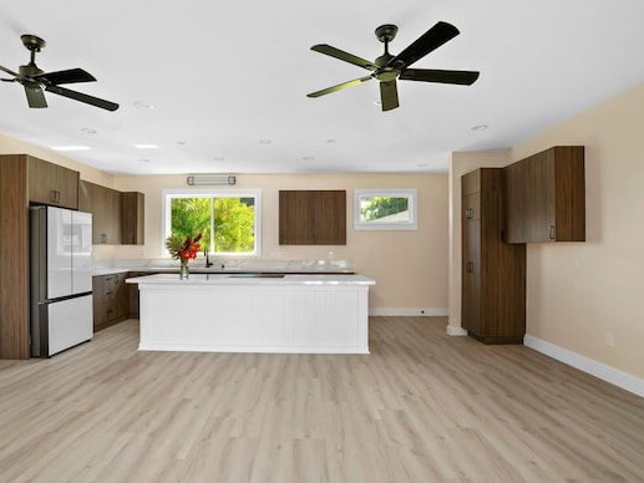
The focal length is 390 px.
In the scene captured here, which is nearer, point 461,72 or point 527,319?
point 461,72

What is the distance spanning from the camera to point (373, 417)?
2.89 meters

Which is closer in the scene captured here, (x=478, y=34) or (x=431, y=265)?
(x=478, y=34)

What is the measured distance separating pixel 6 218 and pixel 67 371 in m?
1.83

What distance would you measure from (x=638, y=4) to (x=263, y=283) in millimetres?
3781

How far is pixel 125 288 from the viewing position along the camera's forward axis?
6.51 meters

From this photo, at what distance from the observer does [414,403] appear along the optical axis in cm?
317

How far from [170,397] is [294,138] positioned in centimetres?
326

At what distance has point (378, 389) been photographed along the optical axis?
11.4ft

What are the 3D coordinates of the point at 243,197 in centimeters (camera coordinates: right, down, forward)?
(-146, -81, 720)

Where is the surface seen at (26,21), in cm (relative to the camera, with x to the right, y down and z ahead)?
(-179, -133, 229)

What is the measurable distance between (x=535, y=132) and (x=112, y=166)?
621 cm

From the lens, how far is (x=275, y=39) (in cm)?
261

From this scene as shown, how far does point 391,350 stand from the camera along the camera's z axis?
15.8ft

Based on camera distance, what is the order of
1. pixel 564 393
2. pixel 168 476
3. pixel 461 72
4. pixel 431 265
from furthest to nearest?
pixel 431 265 → pixel 564 393 → pixel 461 72 → pixel 168 476

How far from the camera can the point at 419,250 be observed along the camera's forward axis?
24.0 ft

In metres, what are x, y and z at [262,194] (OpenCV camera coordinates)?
(-1.10, -0.85, 7.15)

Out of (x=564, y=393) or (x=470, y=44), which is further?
(x=564, y=393)

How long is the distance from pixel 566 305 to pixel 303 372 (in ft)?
9.78

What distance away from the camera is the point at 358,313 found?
4.62 metres

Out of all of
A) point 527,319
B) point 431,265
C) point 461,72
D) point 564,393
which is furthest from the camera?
point 431,265

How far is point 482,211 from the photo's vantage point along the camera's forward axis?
523 cm

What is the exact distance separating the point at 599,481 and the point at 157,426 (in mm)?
2647
